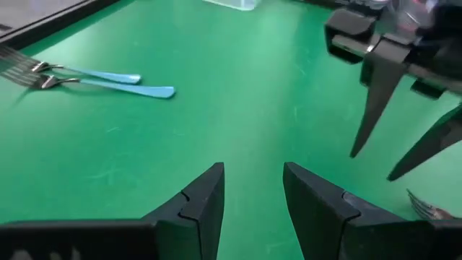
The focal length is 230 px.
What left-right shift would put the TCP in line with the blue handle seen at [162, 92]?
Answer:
left by 97 millimetres
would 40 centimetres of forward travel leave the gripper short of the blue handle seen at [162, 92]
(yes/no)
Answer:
no
